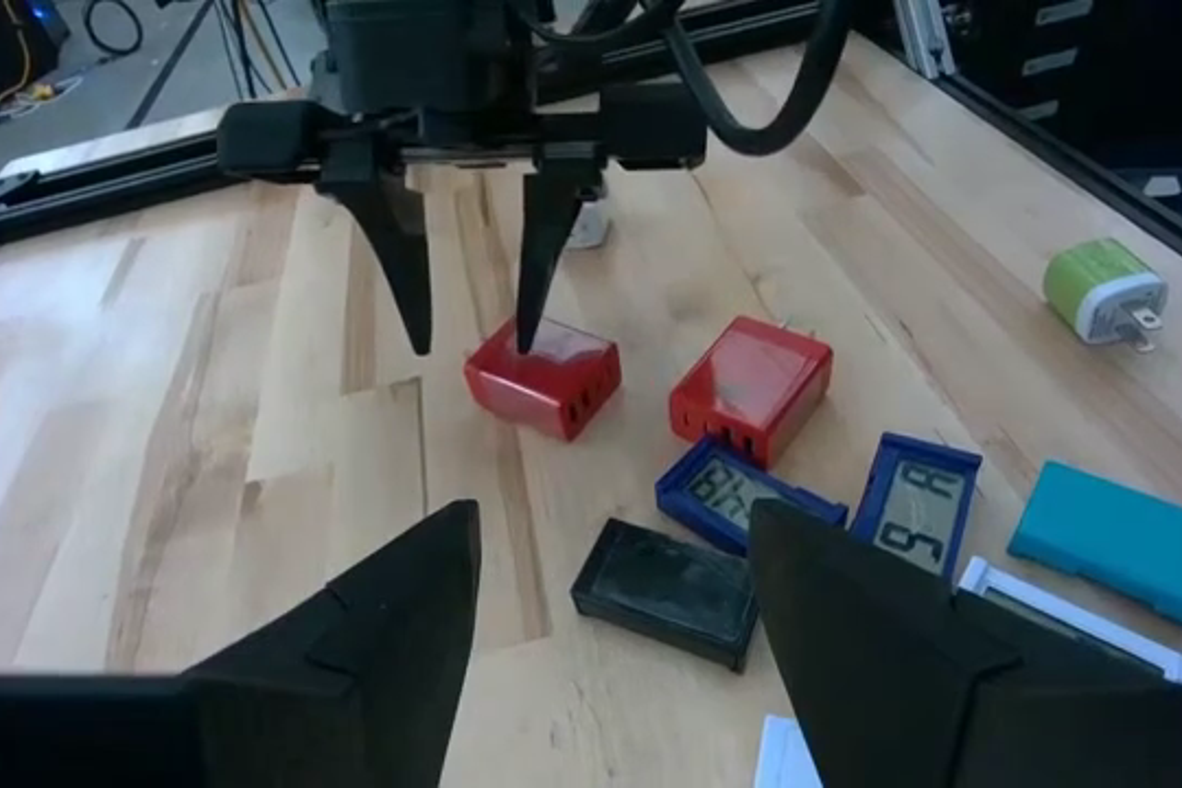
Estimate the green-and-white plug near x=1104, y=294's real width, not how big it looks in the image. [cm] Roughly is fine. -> Roughly 4 cm.
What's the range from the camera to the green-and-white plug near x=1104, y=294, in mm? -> Roughly 283 mm from the viewpoint.
